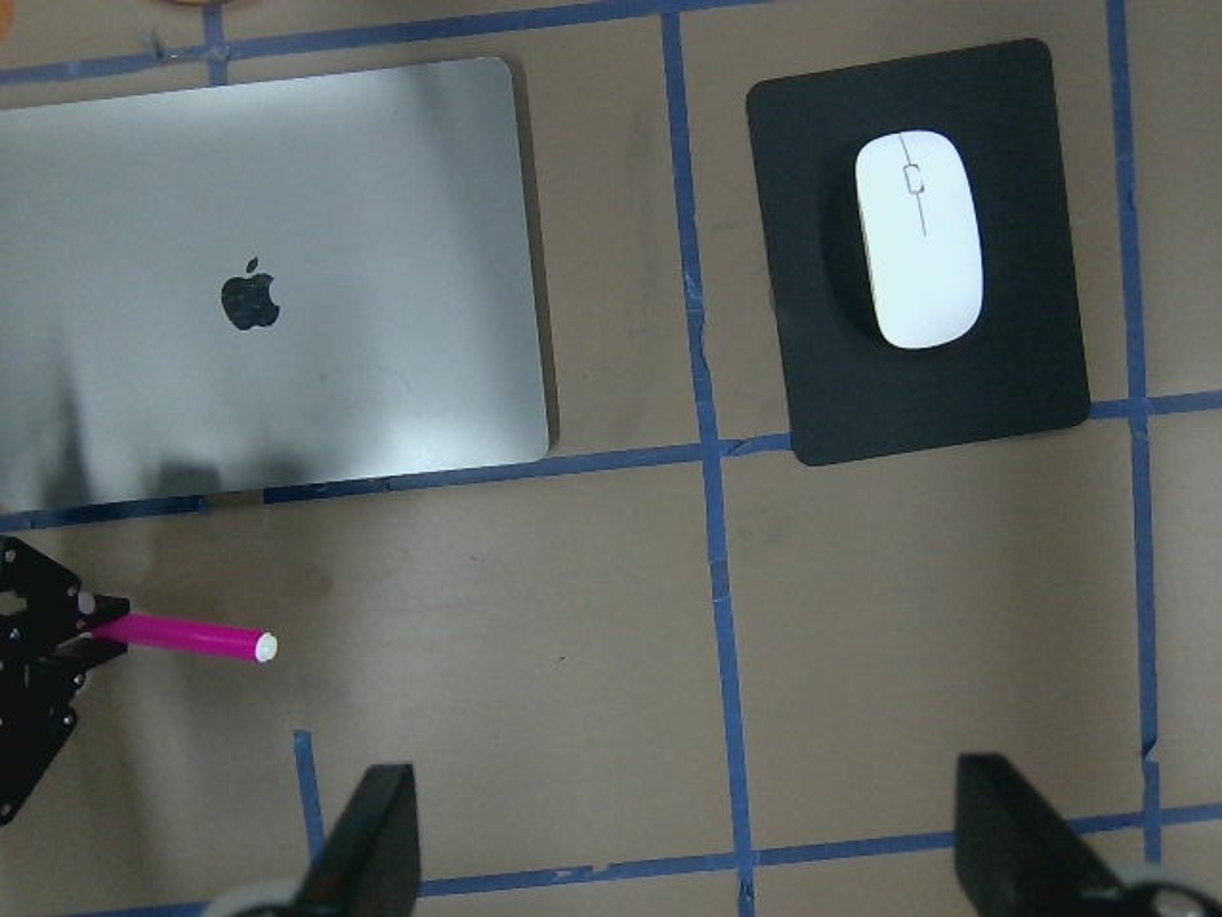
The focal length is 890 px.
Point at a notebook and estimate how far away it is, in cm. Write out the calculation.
Position in the image: (264, 281)
Endpoints: (234, 86), (277, 483)
Size in the image = √((277 − 234)² + (483 − 86)²) = 399 px
True size ≈ 21.1 cm
Depth = focal length × true size ÷ size in the image = 890 × 21.1 ÷ 399 = 47.1 cm
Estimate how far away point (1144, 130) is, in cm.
47.5
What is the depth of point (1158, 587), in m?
0.499
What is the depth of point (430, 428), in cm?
48.2
